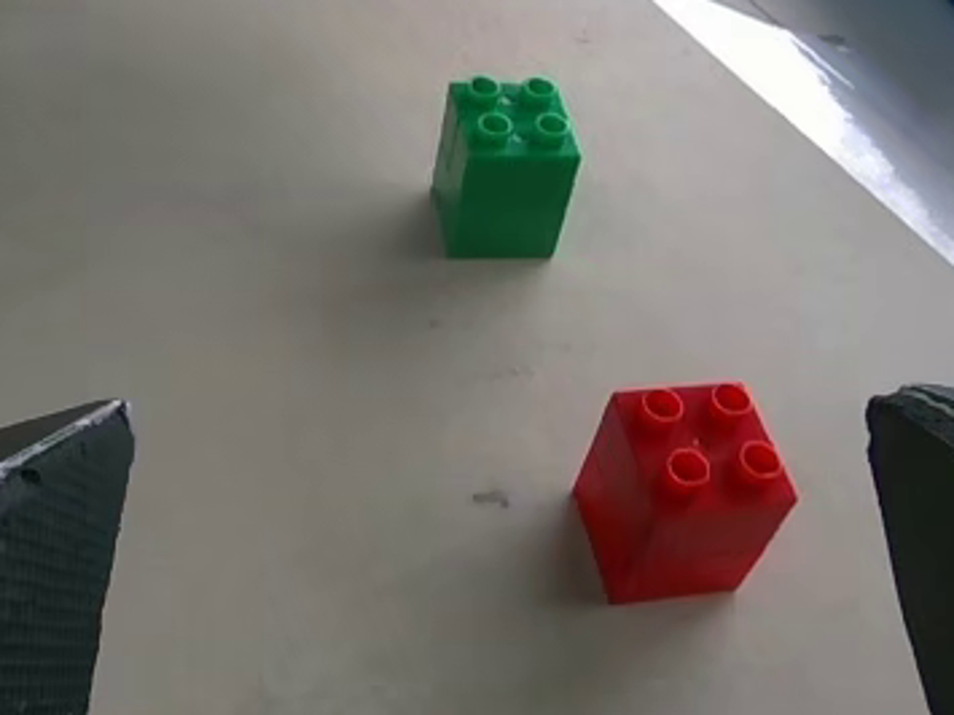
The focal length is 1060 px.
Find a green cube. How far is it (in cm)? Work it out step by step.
Location: (511, 149)
Edges: (506, 84), (506, 256)
Span in pixels = 256 - 84 = 172 px
Real span ≈ 4.6 cm
Distance = focal length * real span / span in pixels = 1060 * 4.6 / 172 = 28.3 cm
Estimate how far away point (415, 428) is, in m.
0.249
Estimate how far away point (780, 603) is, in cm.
22.5
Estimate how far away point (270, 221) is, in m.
0.291
